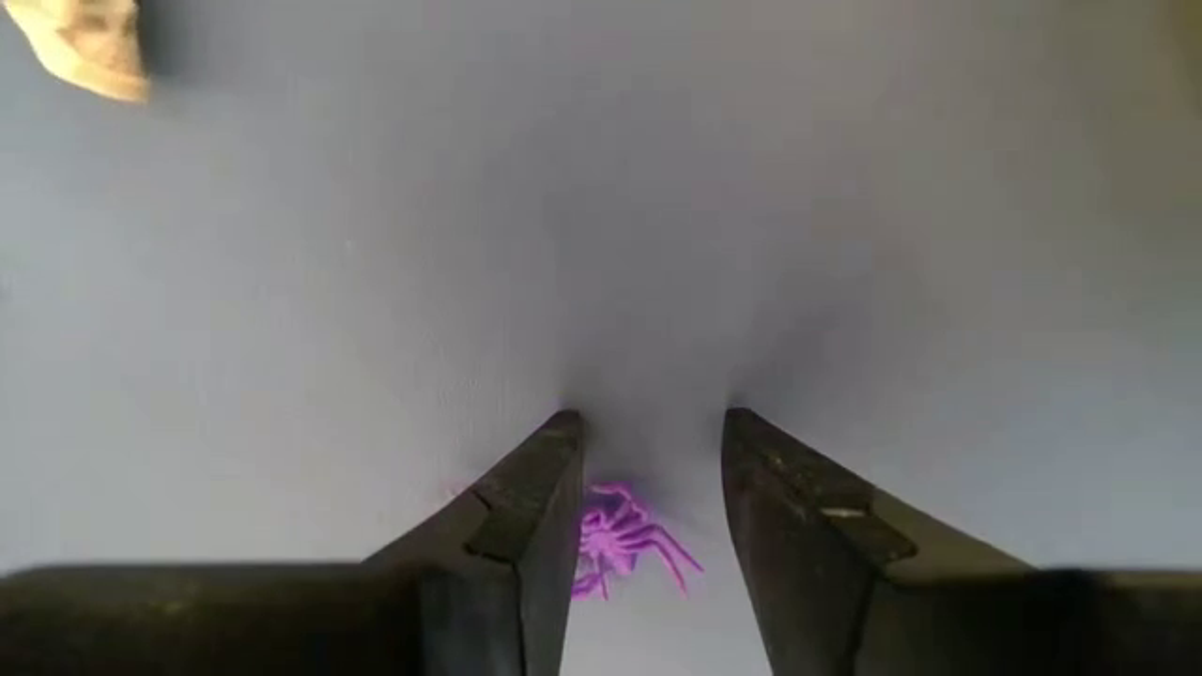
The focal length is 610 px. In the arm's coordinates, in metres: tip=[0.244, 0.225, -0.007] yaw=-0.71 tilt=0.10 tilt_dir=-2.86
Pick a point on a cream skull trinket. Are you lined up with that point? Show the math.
Cream skull trinket: pixel (85, 47)
Spot straight below the gripper: (655, 441)
Offset right in the image ≈ -0.075 m
Offset up in the image ≈ 0.064 m
Image right, in the arm's axes = (cos(yaw), sin(yaw)) = (cos(-0.71), sin(-0.71)) = (0.758, -0.652)
Image up, in the arm's axes = (-sin(yaw), cos(yaw)) = (0.652, 0.758)
Move = offset right * image right + offset up * image up = -0.075 * (0.758, -0.652) + 0.064 * (0.652, 0.758) = (-0.015, 0.097) m
New position = tip + move = (0.244, 0.225) + (-0.015, 0.097) = (0.229, 0.322) m
Distance to move = sqrt((-0.015)^2 + 0.097^2) = 0.098 m
Lined up (within 0.02 m)? 0.098 >= 0.02, so no
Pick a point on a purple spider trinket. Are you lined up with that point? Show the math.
Purple spider trinket: pixel (620, 537)
Spot straight below the gripper: (655, 441)
Offset right in the image ≈ -0.005 m
Offset up in the image ≈ -0.015 m
Image right, in the arm's axes = (cos(yaw), sin(yaw)) = (cos(-0.71), sin(-0.71)) = (0.758, -0.652)
Image up, in the arm's axes = (-sin(yaw), cos(yaw)) = (0.652, 0.758)
Move = offset right * image right + offset up * image up = -0.005 * (0.758, -0.652) + (-0.015) * (0.652, 0.758) = (-0.014, -0.008) m
New position = tip + move = (0.244, 0.225) + (-0.014, -0.008) = (0.230, 0.217) m
Distance to move = sqrt((-0.014)^2 + (-0.008)^2) = 0.016 m
Lined up (within 0.02 m)? 0.016 < 0.02, so yes
